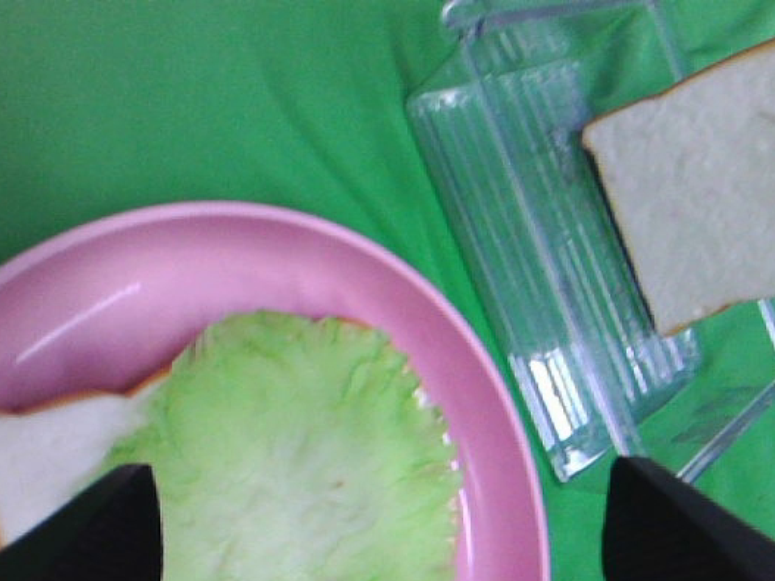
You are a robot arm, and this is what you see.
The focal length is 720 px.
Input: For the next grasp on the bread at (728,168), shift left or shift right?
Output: I'm going with right.
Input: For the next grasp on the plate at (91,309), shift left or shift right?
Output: I'm going with left.
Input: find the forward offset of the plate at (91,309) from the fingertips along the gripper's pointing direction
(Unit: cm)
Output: Close to 8.3 centimetres.
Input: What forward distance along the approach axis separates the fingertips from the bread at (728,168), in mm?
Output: I'd say 211 millimetres.
